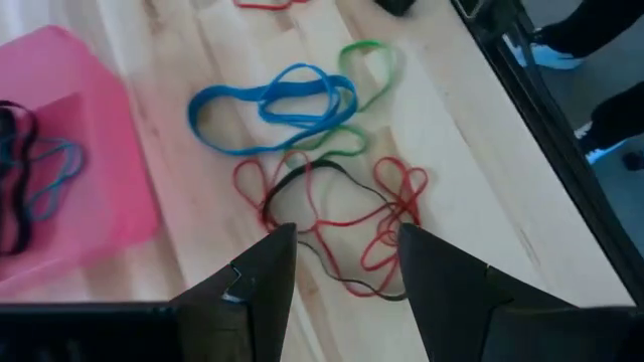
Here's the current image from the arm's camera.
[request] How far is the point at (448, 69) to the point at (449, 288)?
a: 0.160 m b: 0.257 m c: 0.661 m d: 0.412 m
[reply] b
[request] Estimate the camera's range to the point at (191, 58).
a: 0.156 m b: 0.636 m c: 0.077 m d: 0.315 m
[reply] d
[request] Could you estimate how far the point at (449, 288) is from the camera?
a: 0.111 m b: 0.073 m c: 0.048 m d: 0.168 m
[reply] b
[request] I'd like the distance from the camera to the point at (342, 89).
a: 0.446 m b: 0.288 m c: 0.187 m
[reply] b
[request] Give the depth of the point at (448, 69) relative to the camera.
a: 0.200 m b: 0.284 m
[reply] b
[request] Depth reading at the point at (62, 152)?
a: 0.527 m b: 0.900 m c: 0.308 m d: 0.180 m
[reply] c
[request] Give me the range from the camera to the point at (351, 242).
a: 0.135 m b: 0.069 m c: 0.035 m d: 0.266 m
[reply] d
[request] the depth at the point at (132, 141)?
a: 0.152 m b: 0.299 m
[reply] b
